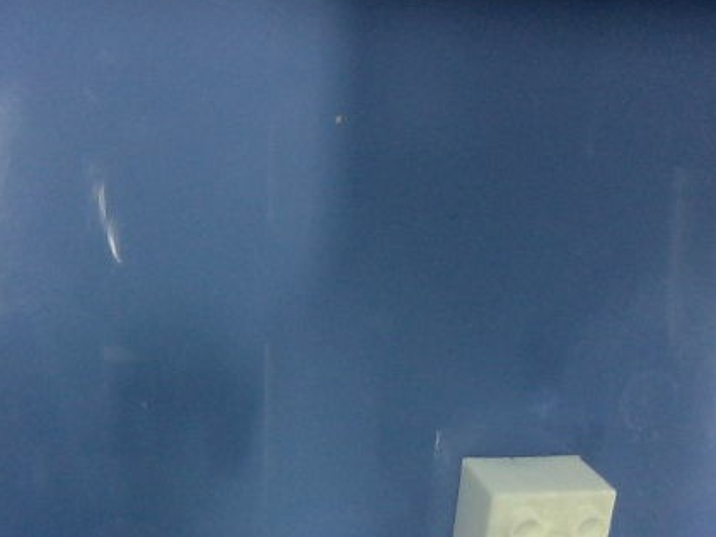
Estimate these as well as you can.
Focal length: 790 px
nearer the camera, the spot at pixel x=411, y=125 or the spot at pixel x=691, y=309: the spot at pixel x=411, y=125
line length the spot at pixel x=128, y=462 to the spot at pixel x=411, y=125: 0.102 m
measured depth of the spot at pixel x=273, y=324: 0.182 m
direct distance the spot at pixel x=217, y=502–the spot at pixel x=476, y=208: 0.094 m
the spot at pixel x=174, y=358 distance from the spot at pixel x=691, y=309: 0.131 m
